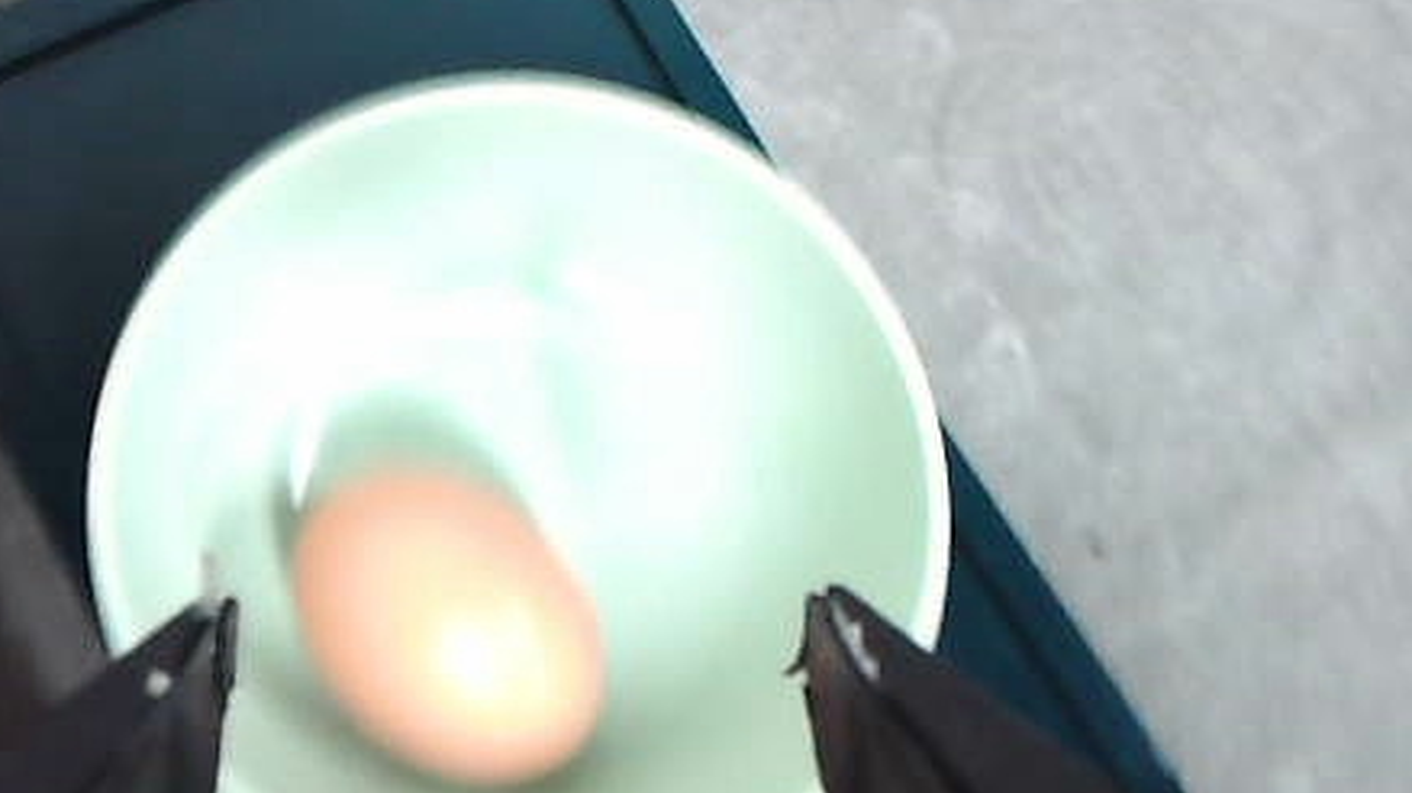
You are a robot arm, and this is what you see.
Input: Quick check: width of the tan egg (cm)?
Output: Best guess: 6.6 cm.
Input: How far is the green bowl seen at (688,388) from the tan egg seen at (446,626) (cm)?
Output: ~7.0 cm
